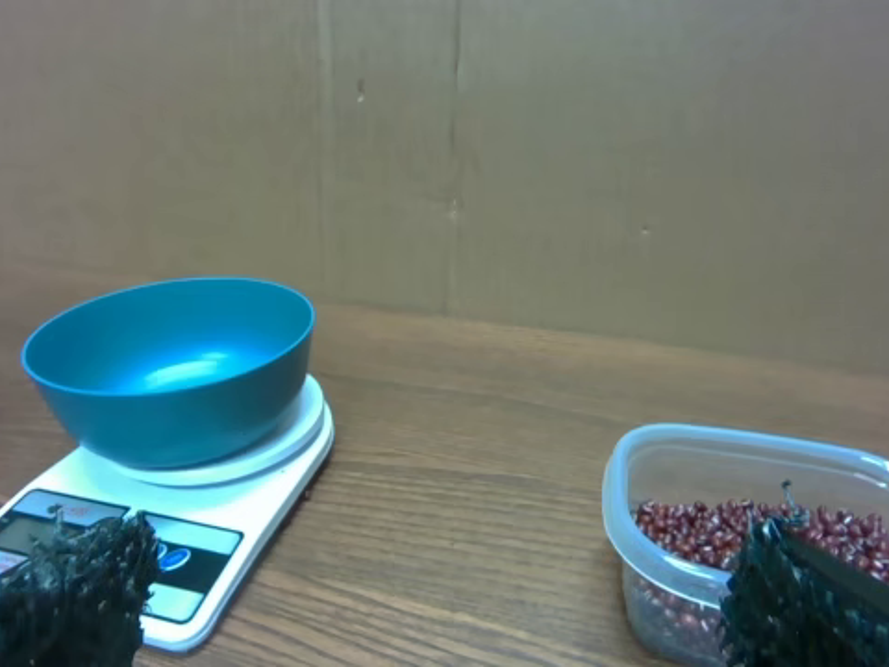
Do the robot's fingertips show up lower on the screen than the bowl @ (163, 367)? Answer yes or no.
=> Yes.
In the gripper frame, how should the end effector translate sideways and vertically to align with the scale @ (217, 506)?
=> 5.2 in to the left, then 6.3 in down.
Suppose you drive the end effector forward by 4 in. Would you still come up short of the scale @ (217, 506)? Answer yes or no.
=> Yes.
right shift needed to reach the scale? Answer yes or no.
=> No.
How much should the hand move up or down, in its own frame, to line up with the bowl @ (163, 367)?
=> 5.3 in down.
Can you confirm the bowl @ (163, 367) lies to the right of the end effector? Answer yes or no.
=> No.
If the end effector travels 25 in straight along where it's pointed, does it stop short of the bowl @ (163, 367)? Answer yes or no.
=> No.
